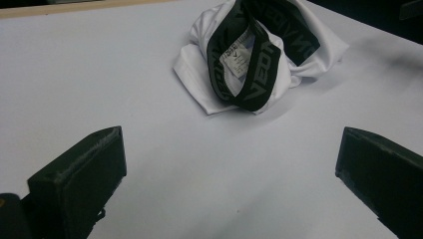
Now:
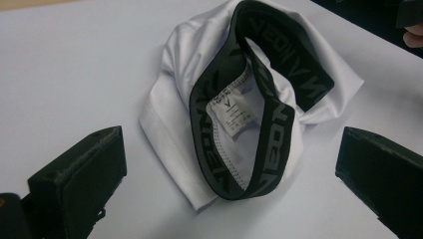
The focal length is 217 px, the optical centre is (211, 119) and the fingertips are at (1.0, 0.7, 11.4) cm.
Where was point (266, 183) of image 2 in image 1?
[257, 92]
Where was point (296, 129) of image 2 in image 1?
[284, 68]
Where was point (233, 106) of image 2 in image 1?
[239, 56]
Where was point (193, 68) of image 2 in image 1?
[211, 30]
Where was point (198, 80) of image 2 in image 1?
[213, 34]
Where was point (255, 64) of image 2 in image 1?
[253, 21]
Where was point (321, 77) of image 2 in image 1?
[307, 35]
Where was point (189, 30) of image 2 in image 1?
[210, 12]
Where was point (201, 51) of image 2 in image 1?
[216, 19]
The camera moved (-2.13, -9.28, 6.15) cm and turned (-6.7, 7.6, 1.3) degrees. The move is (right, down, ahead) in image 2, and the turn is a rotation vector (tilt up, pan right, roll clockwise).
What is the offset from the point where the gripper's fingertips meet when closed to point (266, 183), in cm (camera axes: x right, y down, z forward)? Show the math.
Same point in image 1: (257, 92)
Lens distortion: small
Corrected for the turn = (257, 92) rotated by (6.7, -7.6, -1.3) degrees = (227, 66)
Shift in y = 66 - 183 = -117 px
Pixels from centre = 66 - 119 = -53 px
Depth = (focal length * move down - pixels from centre * move ahead) / shift = (217 * (-9.28) - (-53) * 6.15) / (-117) = (-2013.76 - (-325.95)) / (-117) = -1687.81 / (-117) = 14.4 cm
Right of the camera = (x - centre x) * depth / focal length = (266 - 211) * 14.4 / 217 = 3.6 cm
Down from the camera = (y - centre y) * depth / focal length = (183 - 119) * 14.4 / 217 = 4.2 cm
From the fingertips = (right, down, depth) - fingertips = (3.6, 4.2, 14.4) - (1.0, 0.7, 11.4) = (2.6, 3.5, 3.0) cm
Would closing now pinch that exact spot? no
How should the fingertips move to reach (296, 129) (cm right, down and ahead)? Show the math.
Same point in image 1: (284, 68)
Lens distortion: small
Corrected for the turn = (284, 68) rotated by (6.7, -7.6, -1.3) degrees = (254, 41)
Shift in y = 41 - 129 = -88 px
Pixels from centre = 41 - 119 = -78 px
Depth = (focal length * move down - pixels from centre * move ahead) / shift = (217 * (-9.28) - (-78) * 6.15) / (-88) = (-2013.76 - (-479.7)) / (-88) = -1534.06 / (-88) = 17.4 cm
Right of the camera = (x - centre x) * depth / focal length = (296 - 211) * 17.4 / 217 = 6.8 cm
Down from the camera = (y - centre y) * depth / focal length = (129 - 119) * 17.4 / 217 = 0.8 cm
From the fingertips = (right, down, depth) - fingertips = (6.8, 0.8, 17.4) - (1.0, 0.7, 11.4) = (5.8, 0.1, 6.0) cm
Would closing now pinch that exact spot? no
